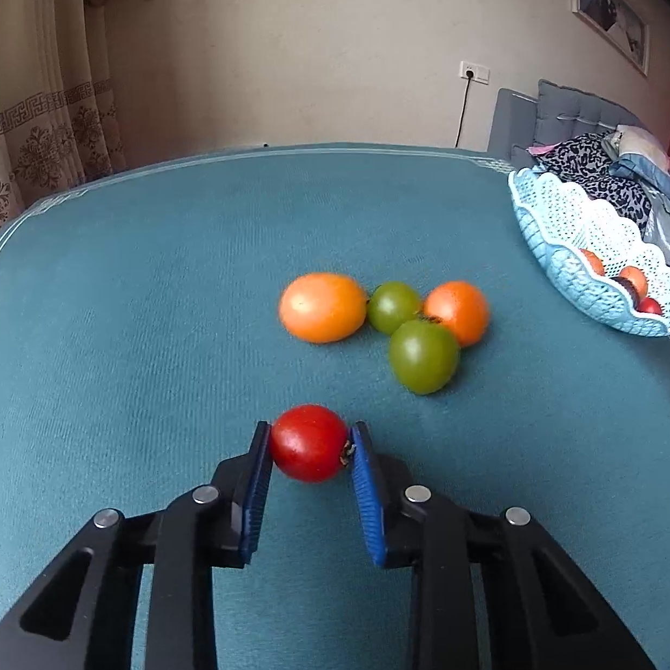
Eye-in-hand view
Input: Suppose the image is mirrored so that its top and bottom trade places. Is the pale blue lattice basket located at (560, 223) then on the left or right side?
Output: right
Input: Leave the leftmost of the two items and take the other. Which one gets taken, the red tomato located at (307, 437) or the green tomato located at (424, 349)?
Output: the green tomato
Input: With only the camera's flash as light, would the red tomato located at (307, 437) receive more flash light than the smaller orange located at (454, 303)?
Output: yes
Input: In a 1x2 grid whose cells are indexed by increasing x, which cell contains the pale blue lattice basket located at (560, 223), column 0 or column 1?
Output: column 1
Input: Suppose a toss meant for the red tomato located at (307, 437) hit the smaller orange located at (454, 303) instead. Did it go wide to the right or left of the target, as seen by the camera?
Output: right
